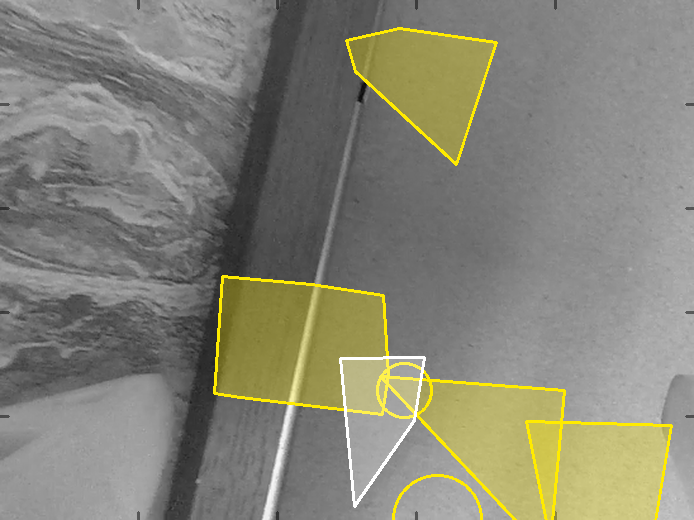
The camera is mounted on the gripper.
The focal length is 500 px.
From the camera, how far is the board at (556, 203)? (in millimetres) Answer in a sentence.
Looking through the camera, the board at (556, 203) is about 161 millimetres away.
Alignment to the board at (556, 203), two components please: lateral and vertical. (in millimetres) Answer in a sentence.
Aligning the claw with the board at (556, 203) in the tool frame takes 45 millimetres to the right and 7 millimetres up.
